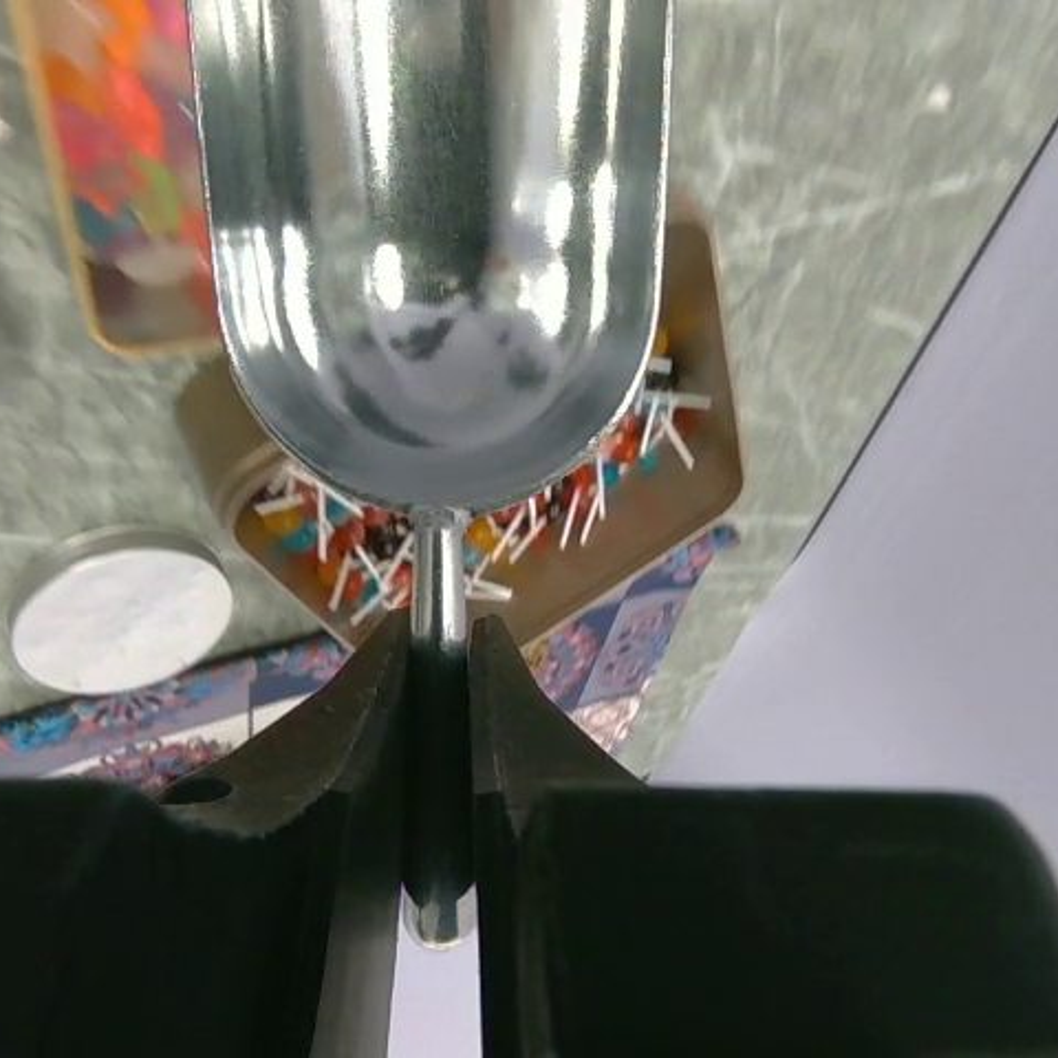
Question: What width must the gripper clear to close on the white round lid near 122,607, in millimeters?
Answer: 83 millimeters.

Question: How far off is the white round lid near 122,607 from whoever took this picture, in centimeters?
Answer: 33.5 centimeters.

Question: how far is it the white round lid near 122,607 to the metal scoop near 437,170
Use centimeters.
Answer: 27.9 centimeters.

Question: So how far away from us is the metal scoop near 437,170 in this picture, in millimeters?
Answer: 100 millimeters.

